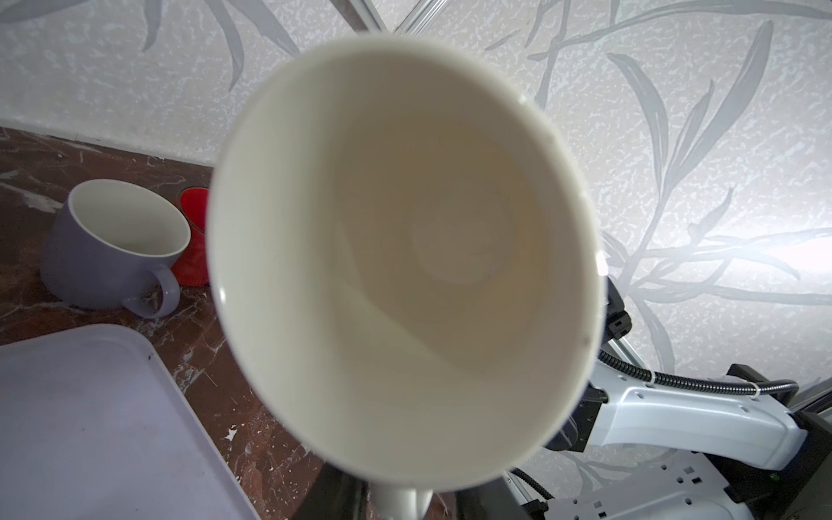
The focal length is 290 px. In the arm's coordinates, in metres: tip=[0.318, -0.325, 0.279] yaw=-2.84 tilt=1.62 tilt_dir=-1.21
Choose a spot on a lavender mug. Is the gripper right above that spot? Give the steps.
Lavender mug: pixel (103, 251)
Going straight down, the gripper lands: below the image
Offset right in the image ≈ -0.173 m
Offset up in the image ≈ 0.161 m
Image right, in the arm's axes = (cos(yaw), sin(yaw)) = (cos(-2.84), sin(-2.84)) = (-0.955, -0.297)
Image up, in the arm's axes = (-sin(yaw), cos(yaw)) = (0.297, -0.955)
Move = offset right × image right + offset up × image up = -0.173 × (-0.955, -0.297) + 0.161 × (0.297, -0.955) = (0.213, -0.102) m
New position = tip + move = (0.318, -0.325) + (0.213, -0.102) = (0.531, -0.427) m
Distance to move = √(0.213² + (-0.102)²) = 0.236 m
Lined up (within 0.02 m)? 0.236 ≥ 0.02, so no
